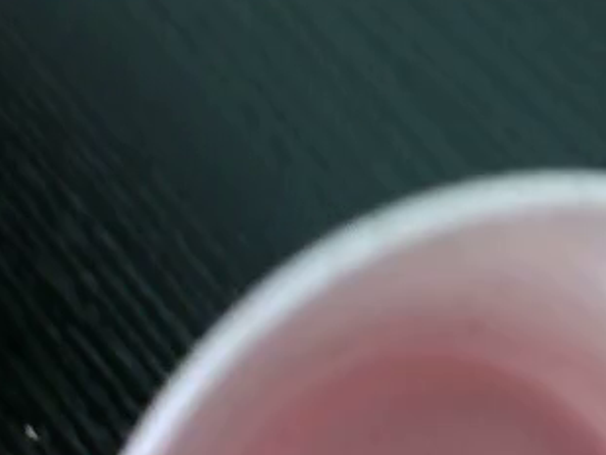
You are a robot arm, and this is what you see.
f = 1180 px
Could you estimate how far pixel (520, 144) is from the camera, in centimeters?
About 20 centimeters.
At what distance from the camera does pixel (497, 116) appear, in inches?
About 8 inches.
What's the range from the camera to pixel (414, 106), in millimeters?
About 201 millimeters.
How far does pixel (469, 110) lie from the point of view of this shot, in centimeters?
About 20 centimeters.
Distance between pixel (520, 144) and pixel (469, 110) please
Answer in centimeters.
About 1 centimeter.
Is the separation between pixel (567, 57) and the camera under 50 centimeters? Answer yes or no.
Yes.
